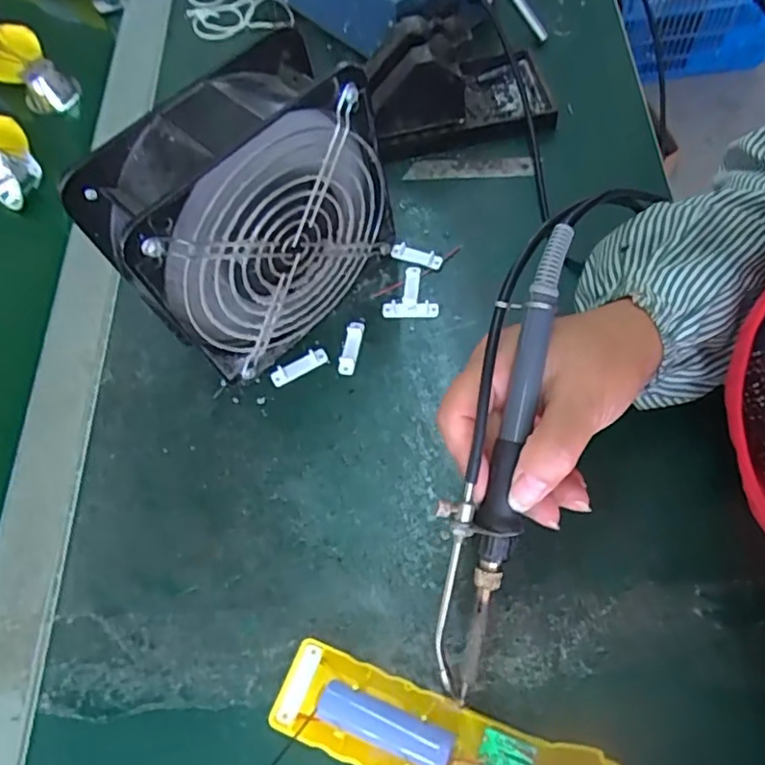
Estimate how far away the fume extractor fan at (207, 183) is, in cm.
34.6
